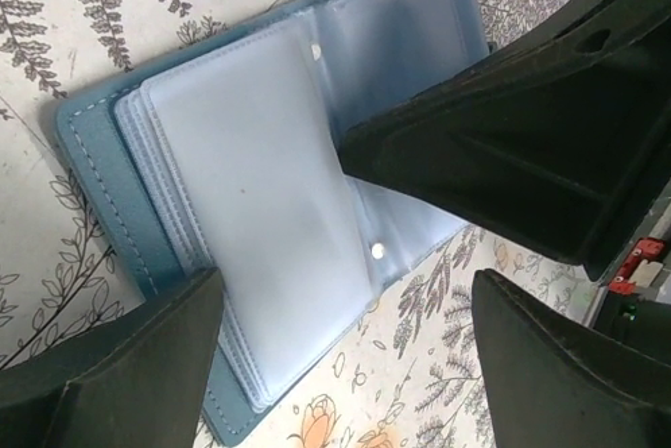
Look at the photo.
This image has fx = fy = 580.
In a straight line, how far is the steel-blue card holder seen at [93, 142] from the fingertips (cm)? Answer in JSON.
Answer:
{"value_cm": 6.8}
